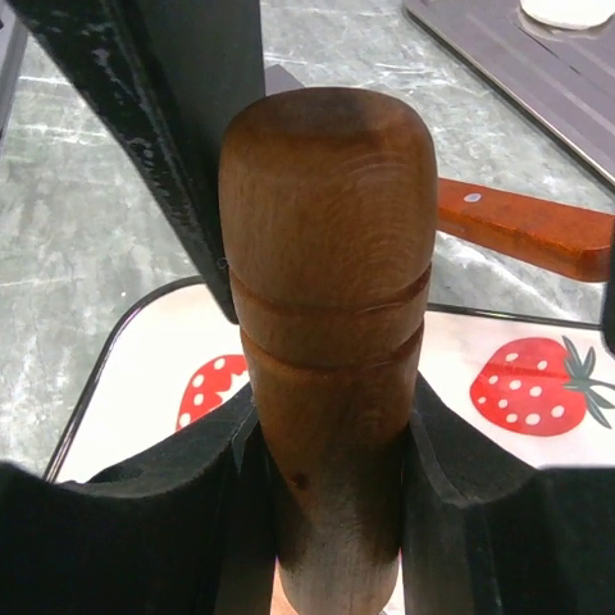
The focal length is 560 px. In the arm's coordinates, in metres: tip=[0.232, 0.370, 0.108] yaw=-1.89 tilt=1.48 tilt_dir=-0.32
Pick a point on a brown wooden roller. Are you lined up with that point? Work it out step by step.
Brown wooden roller: at (328, 163)
Where the gripper would land if lowered straight down: (351, 488)
Error right in the image ≈ 0.003 m
Error up in the image ≈ -0.022 m, after correcting for the viewing angle (in raw pixels, the point is above the landing spot)
Image right, in the arm's axes = (cos(yaw), sin(yaw)) = (cos(-1.89), sin(-1.89)) = (-0.314, -0.949)
Image up, in the arm's axes = (-sin(yaw), cos(yaw)) = (0.949, -0.314)
Move = error right × image right + error up × image up = 0.003 × (-0.314, -0.949) + (-0.022) × (0.949, -0.314) = (-0.022, 0.004) m
New position = tip + move = (0.232, 0.370) + (-0.022, 0.004) = (0.210, 0.374) m
Length of the move = √((-0.022)² + 0.004²) = 0.022 m
Lined up (within 0.02 m)? 0.022 ≥ 0.02, so no
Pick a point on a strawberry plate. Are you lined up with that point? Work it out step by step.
Strawberry plate: at (570, 409)
Where the gripper would land if lowered straight down: (351, 488)
Error right in the image ≈ 0.097 m
Error up in the image ≈ 0.033 m
Image right, in the arm's axes = (cos(yaw), sin(yaw)) = (cos(-1.89), sin(-1.89)) = (-0.314, -0.949)
Image up, in the arm's axes = (-sin(yaw), cos(yaw)) = (0.949, -0.314)
Move = error right × image right + error up × image up = 0.097 × (-0.314, -0.949) + 0.033 × (0.949, -0.314) = (0.001, -0.102) m
New position = tip + move = (0.232, 0.370) + (0.001, -0.102) = (0.233, 0.268) m
Length of the move = √(0.001² + (-0.102)²) = 0.102 m
Lined up (within 0.02 m)? 0.102 ≥ 0.02, so no
